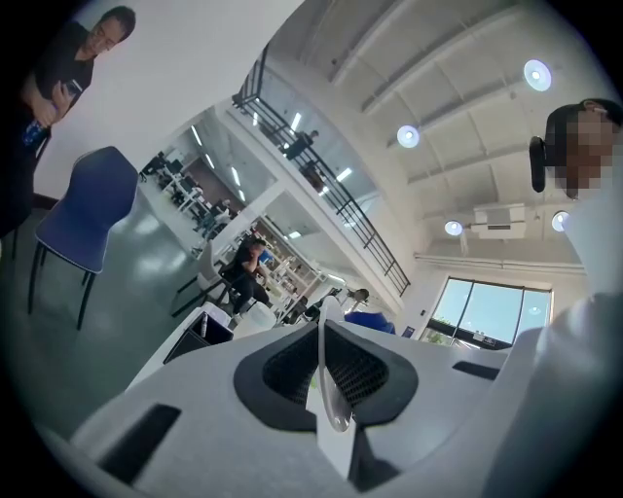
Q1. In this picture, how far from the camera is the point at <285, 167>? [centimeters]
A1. 298.2 cm

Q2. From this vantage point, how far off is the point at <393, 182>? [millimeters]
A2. 4525 mm

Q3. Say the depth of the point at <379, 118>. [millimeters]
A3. 3693 mm

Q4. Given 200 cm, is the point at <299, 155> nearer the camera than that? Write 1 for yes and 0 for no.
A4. 0

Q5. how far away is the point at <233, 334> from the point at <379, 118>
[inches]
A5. 239.9 in

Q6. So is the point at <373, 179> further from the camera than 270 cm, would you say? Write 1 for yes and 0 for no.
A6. 1

